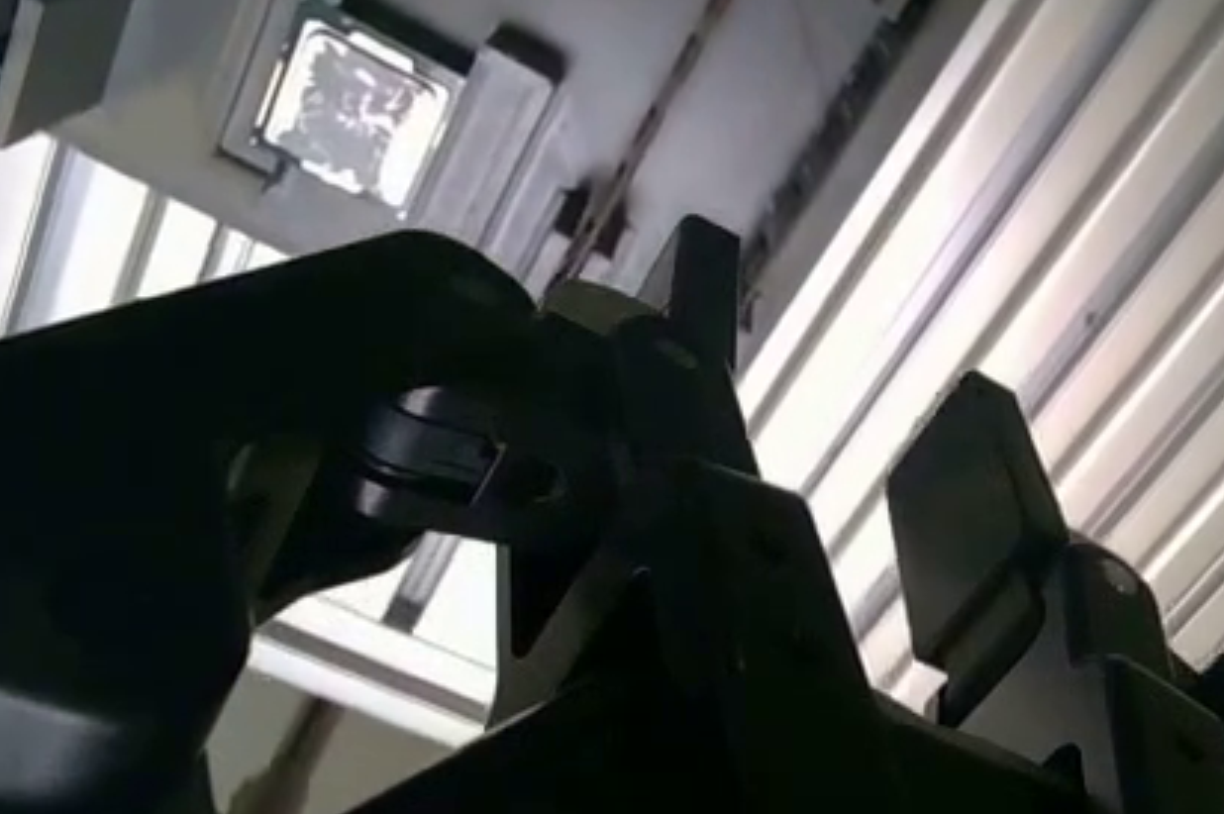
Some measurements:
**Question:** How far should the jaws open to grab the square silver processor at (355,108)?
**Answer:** about 3.7 centimeters

